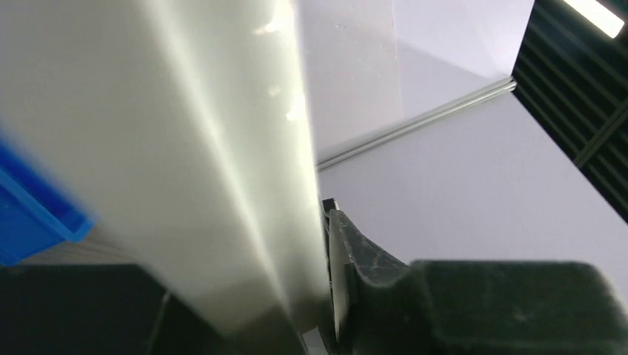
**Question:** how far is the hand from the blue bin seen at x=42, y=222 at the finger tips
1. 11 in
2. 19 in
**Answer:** 1.

